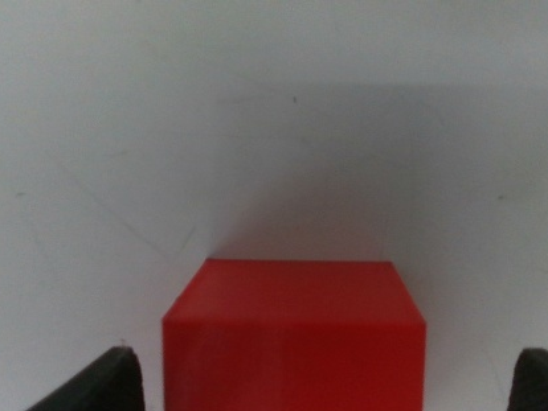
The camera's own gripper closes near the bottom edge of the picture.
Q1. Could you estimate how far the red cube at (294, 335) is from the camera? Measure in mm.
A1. 105 millimetres

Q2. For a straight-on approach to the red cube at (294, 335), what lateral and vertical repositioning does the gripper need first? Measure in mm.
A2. left by 5 millimetres, then up by 19 millimetres

